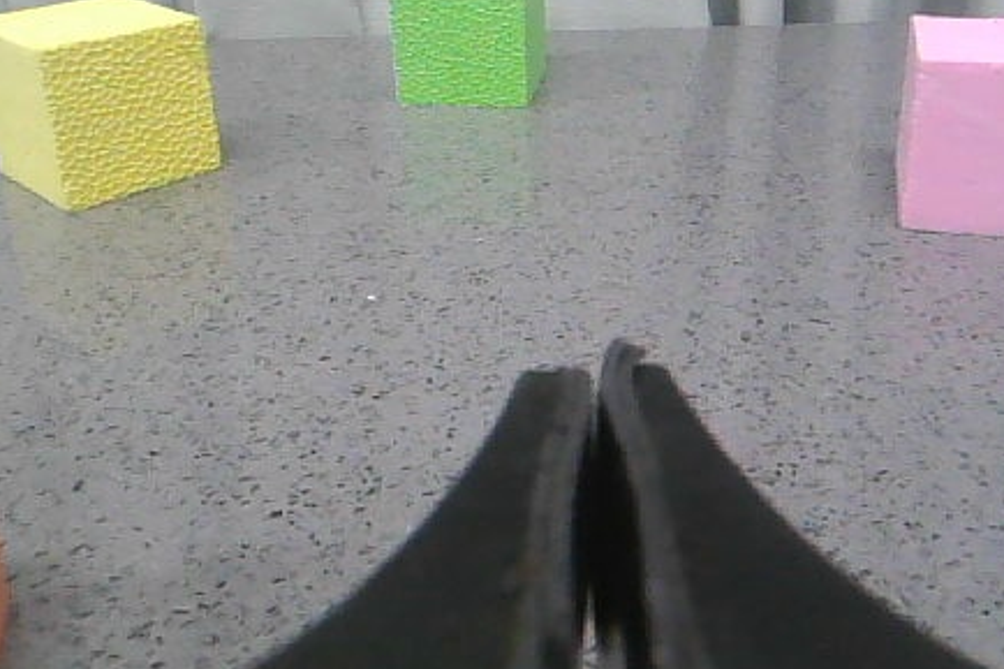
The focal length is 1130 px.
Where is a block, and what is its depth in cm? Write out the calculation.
Pixel: (93, 84)
Endpoints: (80, 2), (115, 198)
Size in the image = sqrt((115 - 80)^2 + (198 - 2)^2) = 199 px
Actual size: about 7.7 cm
Depth = focal length * actual size / size in the image = 1130 * 7.7 / 199 = 43.7 cm
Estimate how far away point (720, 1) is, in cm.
66.0
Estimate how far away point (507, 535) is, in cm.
8.2
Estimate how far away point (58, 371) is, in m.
0.30
